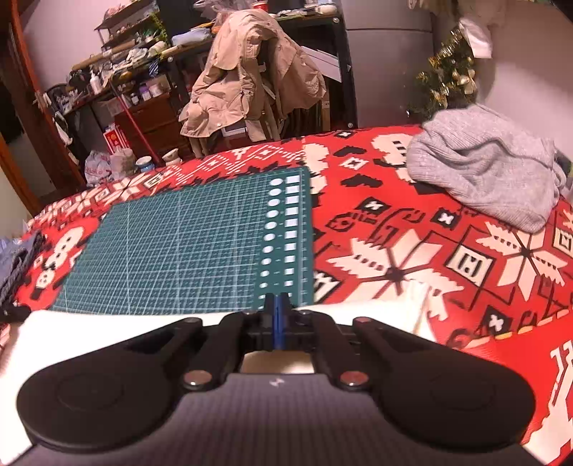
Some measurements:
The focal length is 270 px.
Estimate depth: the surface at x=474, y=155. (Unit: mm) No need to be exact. 197 millimeters
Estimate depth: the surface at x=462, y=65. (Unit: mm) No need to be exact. 781 millimeters
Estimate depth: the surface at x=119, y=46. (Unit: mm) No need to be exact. 1314 millimeters
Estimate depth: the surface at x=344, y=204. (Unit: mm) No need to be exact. 237 millimeters
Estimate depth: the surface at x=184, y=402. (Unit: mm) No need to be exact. 46 millimeters
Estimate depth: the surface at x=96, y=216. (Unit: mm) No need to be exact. 353 millimeters
